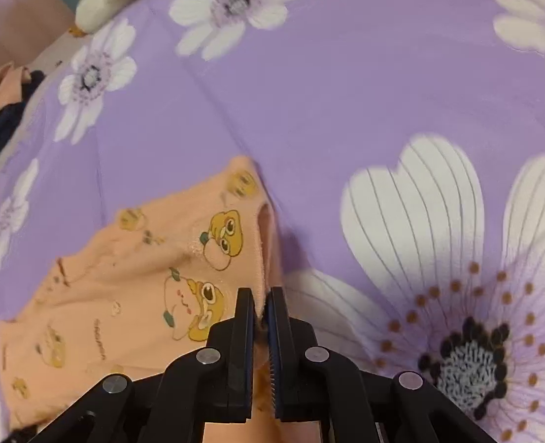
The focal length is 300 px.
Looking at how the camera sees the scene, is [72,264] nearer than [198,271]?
No

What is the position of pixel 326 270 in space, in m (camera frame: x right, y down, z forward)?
(0.029, 0.026, 0.159)

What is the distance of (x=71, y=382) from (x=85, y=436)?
203 mm

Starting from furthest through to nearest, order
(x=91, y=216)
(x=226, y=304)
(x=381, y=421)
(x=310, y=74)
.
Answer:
1. (x=91, y=216)
2. (x=310, y=74)
3. (x=226, y=304)
4. (x=381, y=421)

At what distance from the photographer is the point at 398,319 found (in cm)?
13.3

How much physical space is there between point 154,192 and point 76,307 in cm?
12.2

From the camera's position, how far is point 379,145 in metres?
0.181

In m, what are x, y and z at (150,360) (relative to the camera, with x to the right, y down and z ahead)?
(-0.074, 0.086, 0.162)

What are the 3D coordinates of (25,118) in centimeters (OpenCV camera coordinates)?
(-58.6, -24.6, 51.6)

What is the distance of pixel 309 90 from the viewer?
0.229 meters

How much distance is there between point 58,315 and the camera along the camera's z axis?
0.210 meters

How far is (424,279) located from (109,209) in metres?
0.277

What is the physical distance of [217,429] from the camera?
134 millimetres

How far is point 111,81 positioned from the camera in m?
0.423

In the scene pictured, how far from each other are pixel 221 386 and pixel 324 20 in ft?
1.101

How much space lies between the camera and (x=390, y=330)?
0.132 m

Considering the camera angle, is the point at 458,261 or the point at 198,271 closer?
the point at 458,261

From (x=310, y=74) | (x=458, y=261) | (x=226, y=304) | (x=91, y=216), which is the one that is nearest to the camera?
(x=458, y=261)

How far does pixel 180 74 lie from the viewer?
341 mm

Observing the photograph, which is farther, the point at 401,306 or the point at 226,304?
the point at 226,304

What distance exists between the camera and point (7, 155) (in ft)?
1.760

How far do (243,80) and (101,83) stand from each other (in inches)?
13.17

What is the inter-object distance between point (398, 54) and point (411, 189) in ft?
0.429
